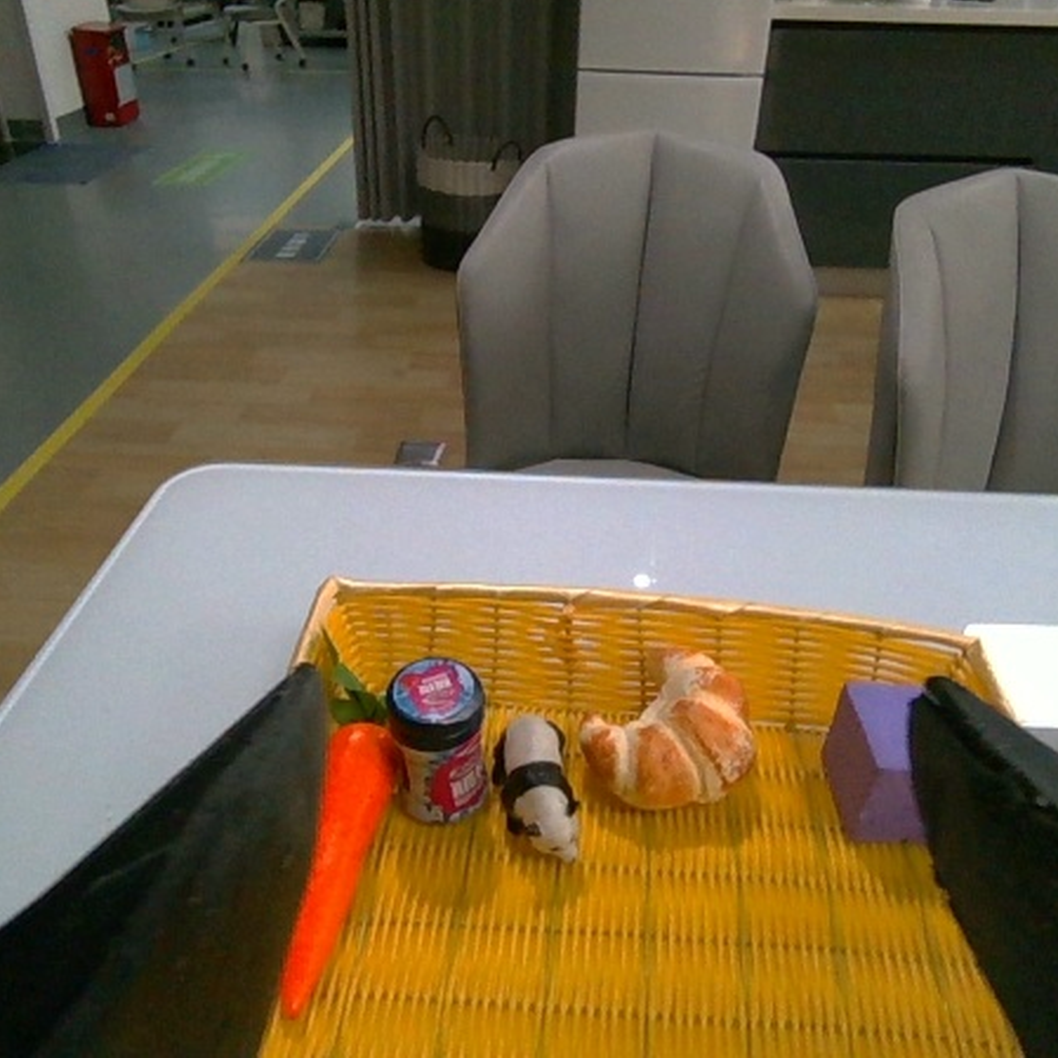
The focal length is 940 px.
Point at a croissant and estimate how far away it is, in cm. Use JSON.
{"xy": [691, 745], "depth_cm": 47.9}
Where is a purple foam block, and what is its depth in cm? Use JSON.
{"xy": [868, 764], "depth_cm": 45.9}
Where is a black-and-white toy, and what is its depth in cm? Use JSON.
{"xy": [538, 799], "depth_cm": 45.5}
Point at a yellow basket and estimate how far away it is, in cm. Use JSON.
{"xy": [726, 927], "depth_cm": 44.2}
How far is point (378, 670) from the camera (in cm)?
55.2
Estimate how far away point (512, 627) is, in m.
0.552
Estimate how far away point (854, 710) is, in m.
0.479
